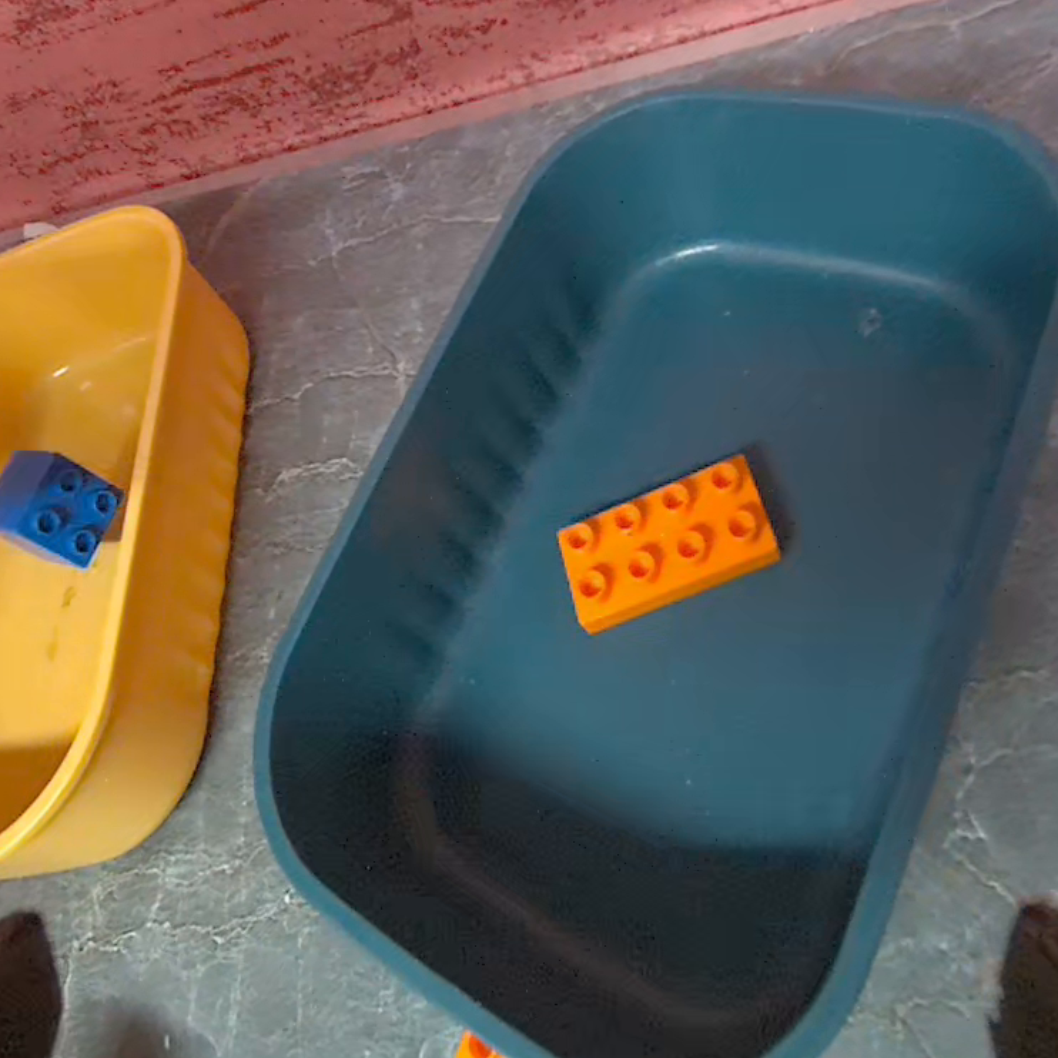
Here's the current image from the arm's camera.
**Question:** dist the teal tub at (x=864, y=217) to the orange lego at (x=672, y=535)? Round it. Don't use digits.
**Answer:** Eleven centimetres

**Question:** What is the longest measurement of the orange lego at (x=672, y=535)? Round it. Don't use digits.
**Answer:** Six centimetres

**Question:** What's the orange lego at (x=672, y=535)'s width? Round it. Don't use digits.
**Answer:** Three centimetres

